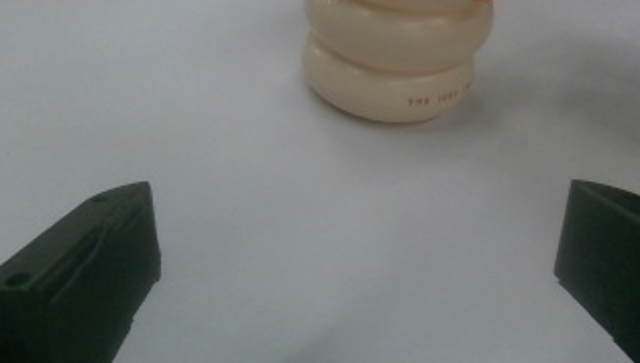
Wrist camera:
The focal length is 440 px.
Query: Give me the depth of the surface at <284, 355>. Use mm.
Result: Approximately 154 mm.
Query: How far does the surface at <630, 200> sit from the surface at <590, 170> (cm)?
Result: Approximately 17.9 cm.
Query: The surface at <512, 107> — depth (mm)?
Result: Approximately 272 mm.
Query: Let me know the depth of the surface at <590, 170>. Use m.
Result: Approximately 0.235 m.
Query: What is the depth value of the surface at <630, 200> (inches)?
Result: Approximately 3.1 in.
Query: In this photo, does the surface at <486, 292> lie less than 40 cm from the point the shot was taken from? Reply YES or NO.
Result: YES.
